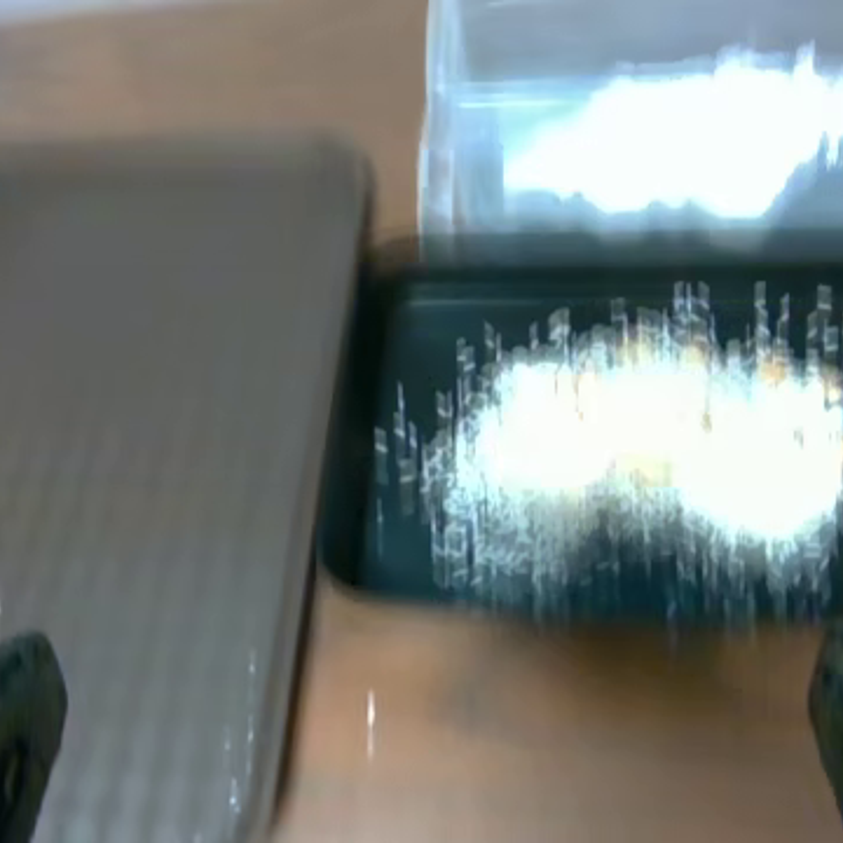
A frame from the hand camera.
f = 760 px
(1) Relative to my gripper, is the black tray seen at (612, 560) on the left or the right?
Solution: right
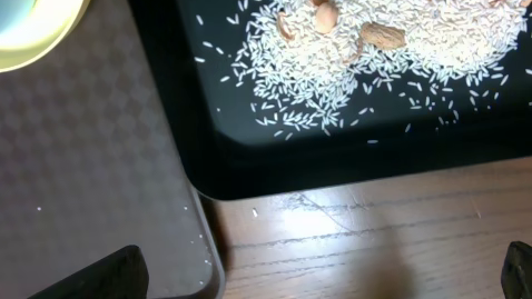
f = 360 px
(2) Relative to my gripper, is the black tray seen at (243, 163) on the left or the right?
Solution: left
